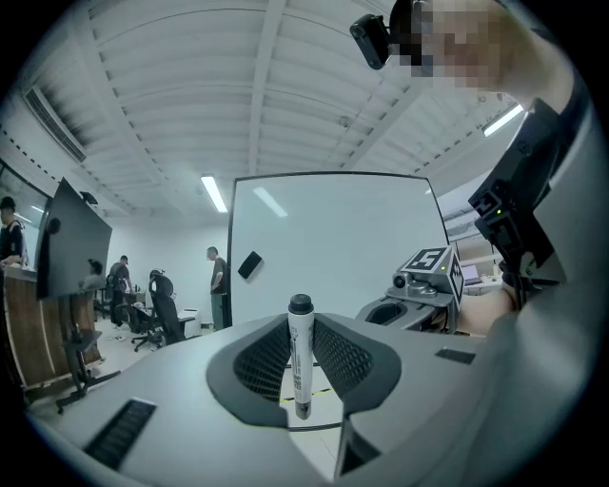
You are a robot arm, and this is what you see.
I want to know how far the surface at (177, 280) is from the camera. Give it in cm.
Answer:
263.0 cm
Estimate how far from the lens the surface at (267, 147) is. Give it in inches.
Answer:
70.7 in
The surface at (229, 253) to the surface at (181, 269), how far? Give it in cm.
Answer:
334.1 cm
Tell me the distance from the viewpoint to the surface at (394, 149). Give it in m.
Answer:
1.854 m
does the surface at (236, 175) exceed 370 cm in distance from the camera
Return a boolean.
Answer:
false
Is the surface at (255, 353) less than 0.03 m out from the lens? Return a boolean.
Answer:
false
